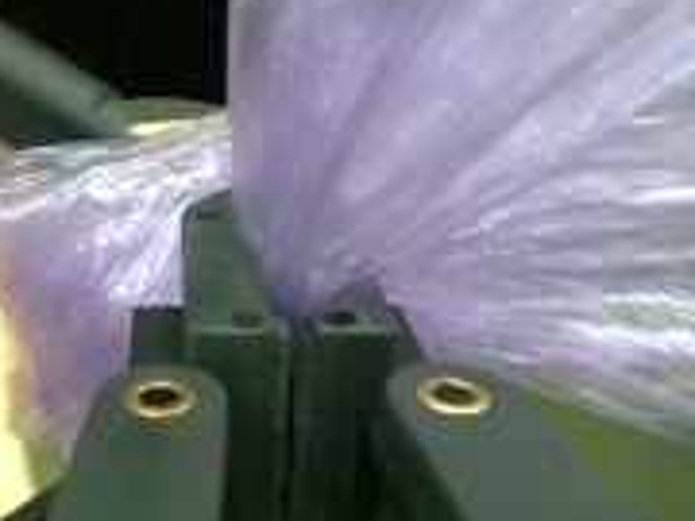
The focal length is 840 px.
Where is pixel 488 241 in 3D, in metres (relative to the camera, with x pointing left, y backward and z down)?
(-0.015, -0.096, -0.002)

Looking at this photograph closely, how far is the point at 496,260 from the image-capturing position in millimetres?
96

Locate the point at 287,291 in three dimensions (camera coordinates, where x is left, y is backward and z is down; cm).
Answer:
(0.7, -9.0, 0.3)

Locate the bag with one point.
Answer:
[623, 21]

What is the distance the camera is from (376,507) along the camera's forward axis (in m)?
0.08

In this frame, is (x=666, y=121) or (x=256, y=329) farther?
(x=666, y=121)

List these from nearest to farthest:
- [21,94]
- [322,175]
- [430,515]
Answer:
[430,515] → [322,175] → [21,94]

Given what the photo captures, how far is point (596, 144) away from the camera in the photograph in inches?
3.87

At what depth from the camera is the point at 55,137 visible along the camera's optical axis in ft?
0.52

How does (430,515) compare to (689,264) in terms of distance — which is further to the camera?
(689,264)

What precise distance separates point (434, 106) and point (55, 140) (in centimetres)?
9.4

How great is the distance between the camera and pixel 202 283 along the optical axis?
0.08 m

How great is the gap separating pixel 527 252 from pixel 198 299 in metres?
0.04

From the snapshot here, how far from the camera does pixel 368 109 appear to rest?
0.09 meters

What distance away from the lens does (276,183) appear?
0.09 m

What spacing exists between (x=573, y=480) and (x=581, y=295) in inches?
1.35

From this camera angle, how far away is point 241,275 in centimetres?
8.6

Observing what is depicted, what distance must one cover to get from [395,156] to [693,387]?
3.9 centimetres
